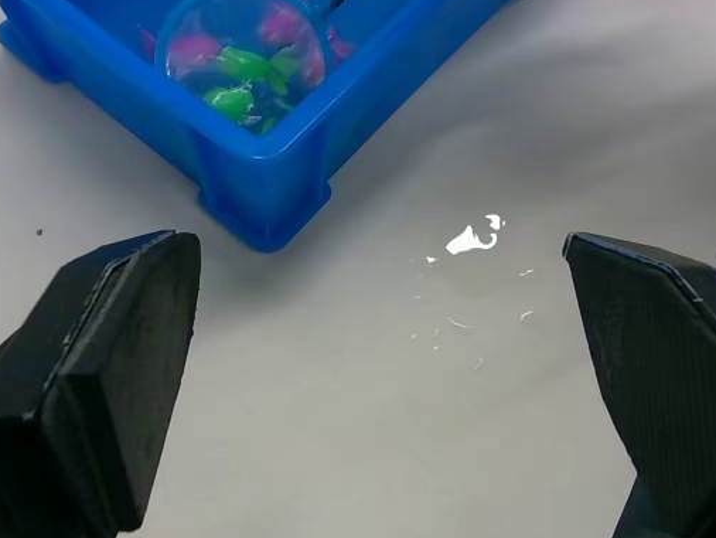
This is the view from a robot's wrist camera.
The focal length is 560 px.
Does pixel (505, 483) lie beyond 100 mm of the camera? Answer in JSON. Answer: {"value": true}
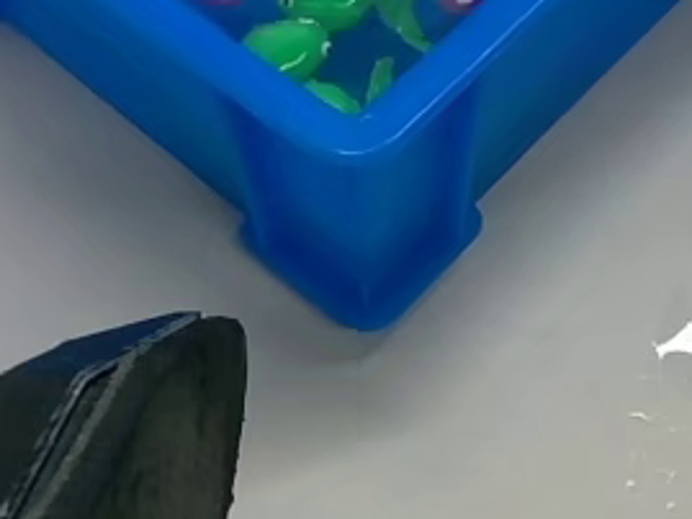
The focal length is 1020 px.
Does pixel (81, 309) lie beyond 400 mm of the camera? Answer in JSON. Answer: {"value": false}
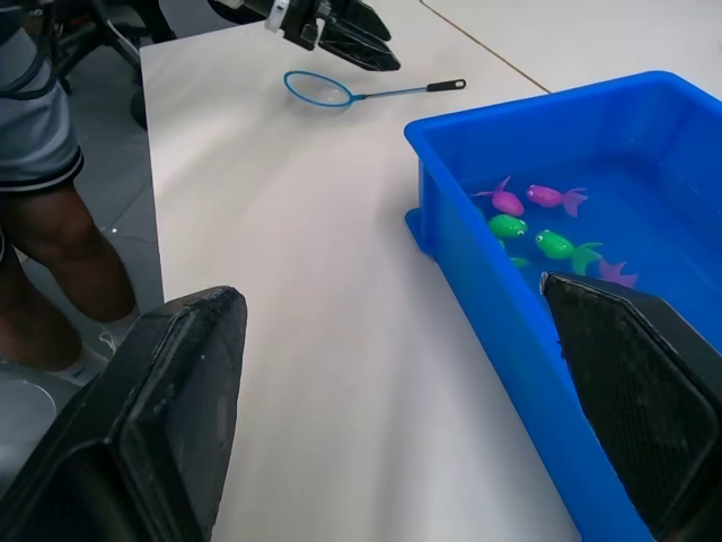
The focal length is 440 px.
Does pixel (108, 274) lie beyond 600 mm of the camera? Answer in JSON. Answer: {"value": true}
